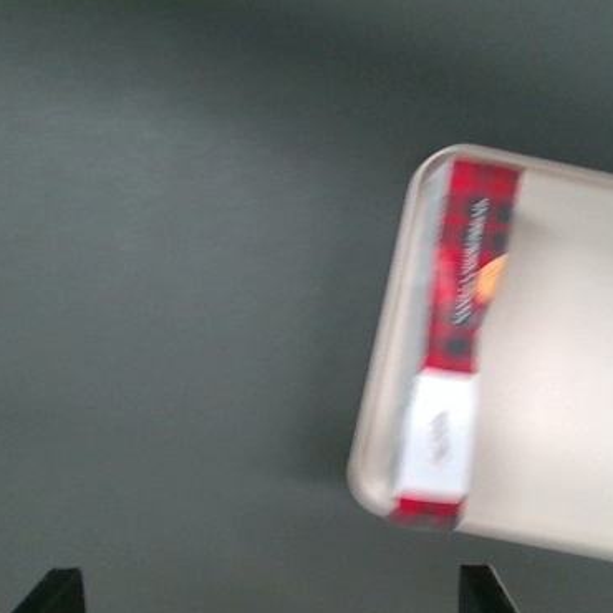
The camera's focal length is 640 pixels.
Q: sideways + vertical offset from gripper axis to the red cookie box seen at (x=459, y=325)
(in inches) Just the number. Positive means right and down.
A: [+3.8, -1.6]
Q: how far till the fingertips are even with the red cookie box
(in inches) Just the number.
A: 8.3
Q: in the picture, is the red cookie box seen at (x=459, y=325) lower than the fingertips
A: no
